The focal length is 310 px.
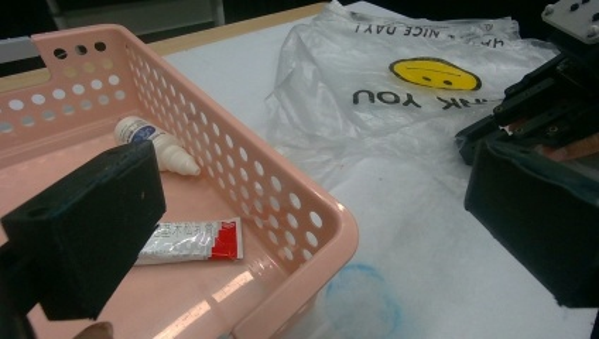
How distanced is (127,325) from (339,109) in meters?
0.264

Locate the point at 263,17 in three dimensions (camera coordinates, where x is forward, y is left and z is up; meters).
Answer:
(0.584, 0.067, 0.291)

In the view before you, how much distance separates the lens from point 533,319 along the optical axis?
0.600 ft

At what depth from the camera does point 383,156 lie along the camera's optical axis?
284 mm

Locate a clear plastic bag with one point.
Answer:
[394, 69]

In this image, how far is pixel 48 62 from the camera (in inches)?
9.74

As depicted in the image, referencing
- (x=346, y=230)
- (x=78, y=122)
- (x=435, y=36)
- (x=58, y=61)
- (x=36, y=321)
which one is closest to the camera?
(x=346, y=230)

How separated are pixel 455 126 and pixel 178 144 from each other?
27.6 centimetres

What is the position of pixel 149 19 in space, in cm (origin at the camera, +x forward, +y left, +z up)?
(147.6, 72.6, 73.1)

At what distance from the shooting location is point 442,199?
0.249m

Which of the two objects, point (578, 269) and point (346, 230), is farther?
point (346, 230)

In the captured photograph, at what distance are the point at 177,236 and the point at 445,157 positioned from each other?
0.791 feet

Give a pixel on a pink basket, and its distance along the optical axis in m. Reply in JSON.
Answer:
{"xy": [233, 151], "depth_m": 0.184}

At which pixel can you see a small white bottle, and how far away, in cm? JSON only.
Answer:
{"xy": [167, 153], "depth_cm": 23.8}

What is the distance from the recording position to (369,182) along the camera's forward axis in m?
0.258

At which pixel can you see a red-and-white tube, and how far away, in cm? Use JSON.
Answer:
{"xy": [187, 239], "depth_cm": 19.7}

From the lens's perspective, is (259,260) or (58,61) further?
(58,61)

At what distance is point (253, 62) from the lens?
41.0 centimetres

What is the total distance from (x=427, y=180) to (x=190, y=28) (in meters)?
1.710

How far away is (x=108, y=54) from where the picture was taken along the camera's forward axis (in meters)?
0.271

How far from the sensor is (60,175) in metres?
0.245
